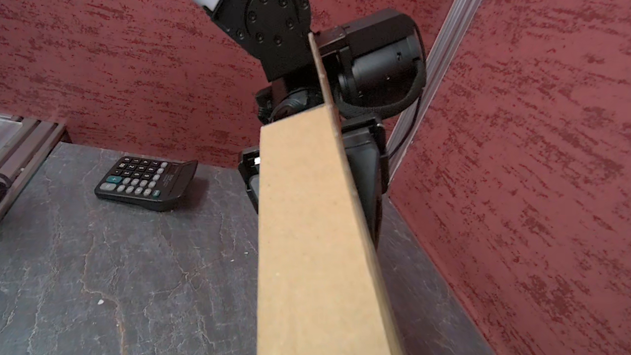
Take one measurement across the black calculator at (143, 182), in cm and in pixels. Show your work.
Real span ≈ 14.0 cm
Endpoints: (102, 179), (187, 187)
Apparent span = √((187 - 102)² + (187 - 179)²) = 85 px
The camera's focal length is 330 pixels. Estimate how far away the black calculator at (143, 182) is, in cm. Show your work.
Distance = focal length · real span / apparent span = 330 · 14.0 / 85 = 54.4 cm
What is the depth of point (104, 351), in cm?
35.7
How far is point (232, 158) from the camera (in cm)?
77.2
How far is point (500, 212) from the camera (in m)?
0.548
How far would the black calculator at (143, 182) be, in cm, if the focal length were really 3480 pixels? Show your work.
Distance = focal length · real span / apparent span = 3480 · 14.0 / 85 = 573.2 cm
